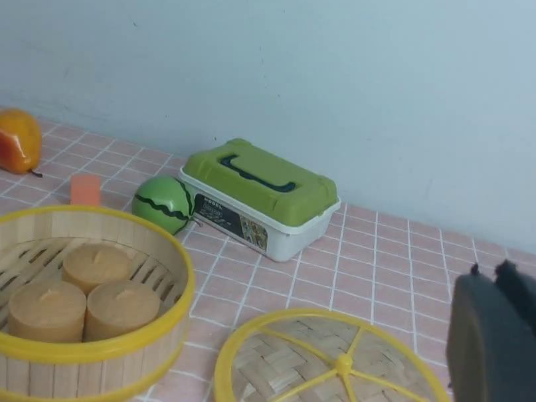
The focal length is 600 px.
The span of the lid at (289, 193) along its longest direction is 18cm.
The depth of the basket at (12, 253) is 60cm.
